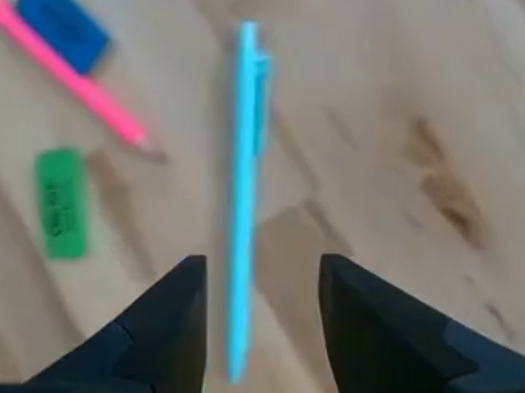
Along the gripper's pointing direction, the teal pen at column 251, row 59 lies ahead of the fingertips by 4.1in.
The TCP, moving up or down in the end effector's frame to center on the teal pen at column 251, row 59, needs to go 1.3in up.
